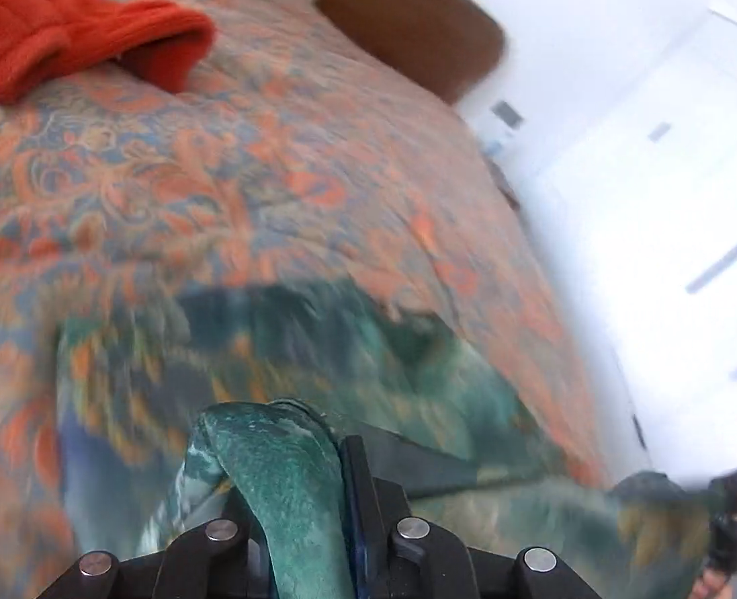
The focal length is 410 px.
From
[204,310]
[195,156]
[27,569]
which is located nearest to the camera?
[27,569]

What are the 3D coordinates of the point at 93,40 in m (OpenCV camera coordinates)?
(-0.349, -0.368, 0.387)

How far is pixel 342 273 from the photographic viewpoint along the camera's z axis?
1.494 ft

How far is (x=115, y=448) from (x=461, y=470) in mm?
192

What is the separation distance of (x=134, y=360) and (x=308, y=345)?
5.94 inches

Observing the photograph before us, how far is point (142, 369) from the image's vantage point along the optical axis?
23.7 centimetres

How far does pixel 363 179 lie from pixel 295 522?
628mm

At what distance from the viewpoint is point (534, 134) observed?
206.0cm

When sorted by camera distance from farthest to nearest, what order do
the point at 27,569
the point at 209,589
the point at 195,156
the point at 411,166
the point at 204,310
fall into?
1. the point at 411,166
2. the point at 195,156
3. the point at 204,310
4. the point at 27,569
5. the point at 209,589

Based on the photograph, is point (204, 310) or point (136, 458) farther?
point (204, 310)

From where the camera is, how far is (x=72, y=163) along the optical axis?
0.316m

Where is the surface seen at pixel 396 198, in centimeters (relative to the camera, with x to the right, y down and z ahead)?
(4.9, -17.0, 69.0)

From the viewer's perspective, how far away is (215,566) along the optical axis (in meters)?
0.064

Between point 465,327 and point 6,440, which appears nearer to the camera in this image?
point 6,440

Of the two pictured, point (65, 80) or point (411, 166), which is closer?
point (65, 80)

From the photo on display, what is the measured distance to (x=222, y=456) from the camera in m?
0.096

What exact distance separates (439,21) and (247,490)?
2001mm

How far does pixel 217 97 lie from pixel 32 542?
24.12 inches

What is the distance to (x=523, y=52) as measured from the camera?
5.678 feet

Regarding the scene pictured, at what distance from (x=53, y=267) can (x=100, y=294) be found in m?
0.046

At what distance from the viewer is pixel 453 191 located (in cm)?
91.4

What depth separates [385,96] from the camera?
1.093 metres

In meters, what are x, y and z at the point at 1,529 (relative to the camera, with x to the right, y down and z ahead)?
(-0.202, 0.125, 0.135)
